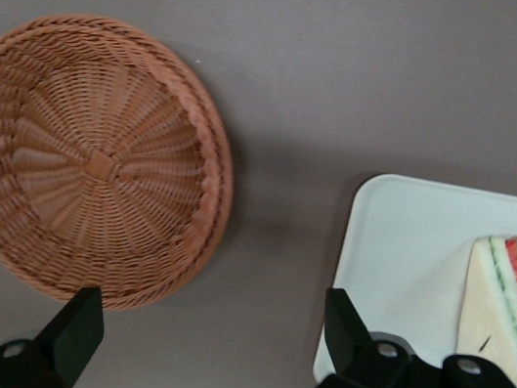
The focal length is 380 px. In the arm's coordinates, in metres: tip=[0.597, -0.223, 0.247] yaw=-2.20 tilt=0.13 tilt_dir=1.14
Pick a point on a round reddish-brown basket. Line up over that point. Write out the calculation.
Round reddish-brown basket: pixel (91, 161)
Going straight down, the gripper lands at: (261, 176)
Error right in the image ≈ -0.184 m
Error up in the image ≈ 0.015 m
Image right, in the arm's axes = (cos(yaw), sin(yaw)) = (cos(-2.20), sin(-2.20)) = (-0.589, -0.808)
Image up, in the arm's axes = (-sin(yaw), cos(yaw)) = (0.808, -0.589)
Move = error right × image right + error up × image up = -0.184 × (-0.589, -0.808) + 0.015 × (0.808, -0.589) = (0.120, 0.140) m
Target = tip + move = (0.597, -0.223) + (0.120, 0.140) = (0.717, -0.083) m
Length of the move = √(0.120² + 0.140²) = 0.184 m
Lined up before the move (within 0.02 m)? 0.184 ≥ 0.02, so no
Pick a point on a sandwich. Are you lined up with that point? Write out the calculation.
Sandwich: pixel (506, 313)
Going straight down, the gripper lands at: (261, 176)
Error right in the image ≈ 0.228 m
Error up in the image ≈ -0.112 m
Image right, in the arm's axes = (cos(yaw), sin(yaw)) = (cos(-2.20), sin(-2.20)) = (-0.589, -0.808)
Image up, in the arm's axes = (-sin(yaw), cos(yaw)) = (0.808, -0.589)
Move = error right × image right + error up × image up = 0.228 × (-0.589, -0.808) + (-0.112) × (0.808, -0.589) = (-0.225, -0.118) m
Target = tip + move = (0.597, -0.223) + (-0.225, -0.118) = (0.372, -0.341) m
Length of the move = √((-0.225)² + (-0.118)²) = 0.254 m
Lined up (within 0.02 m)? 0.254 ≥ 0.02, so no
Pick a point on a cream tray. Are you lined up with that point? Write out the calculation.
Cream tray: pixel (399, 244)
Going straight down, the gripper lands at: (261, 176)
Error right in the image ≈ 0.145 m
Error up in the image ≈ -0.071 m
Image right, in the arm's axes = (cos(yaw), sin(yaw)) = (cos(-2.20), sin(-2.20)) = (-0.589, -0.808)
Image up, in the arm's axes = (-sin(yaw), cos(yaw)) = (0.808, -0.589)
Move = error right × image right + error up × image up = 0.145 × (-0.589, -0.808) + (-0.071) × (0.808, -0.589) = (-0.143, -0.075) m
Target = tip + move = (0.597, -0.223) + (-0.143, -0.075) = (0.454, -0.298) m
Length of the move = √((-0.143)² + (-0.075)²) = 0.161 m
Lined up (within 0.02 m)? 0.161 ≥ 0.02, so no
